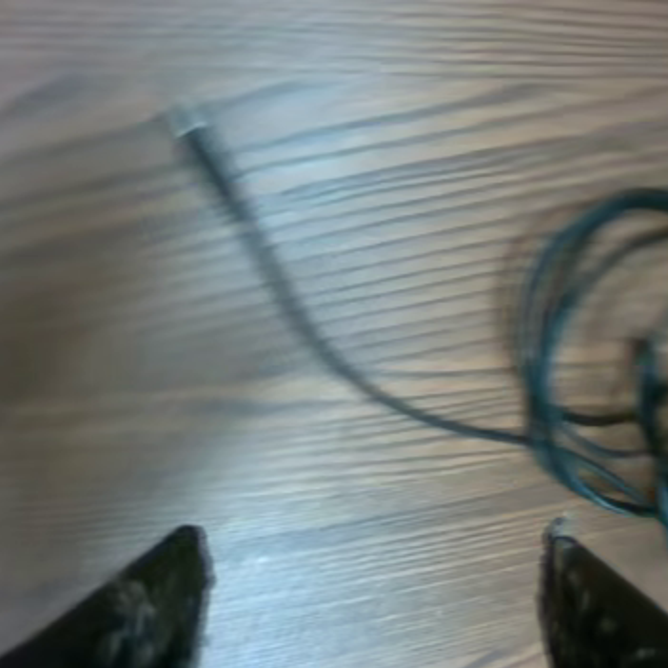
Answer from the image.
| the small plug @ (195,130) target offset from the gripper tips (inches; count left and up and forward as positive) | [2.8, 1.6, 7.0] |
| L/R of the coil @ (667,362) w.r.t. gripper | right |
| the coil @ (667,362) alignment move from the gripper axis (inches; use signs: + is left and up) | [-5.9, -3.1] |
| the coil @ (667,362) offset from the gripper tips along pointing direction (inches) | 8.5 |
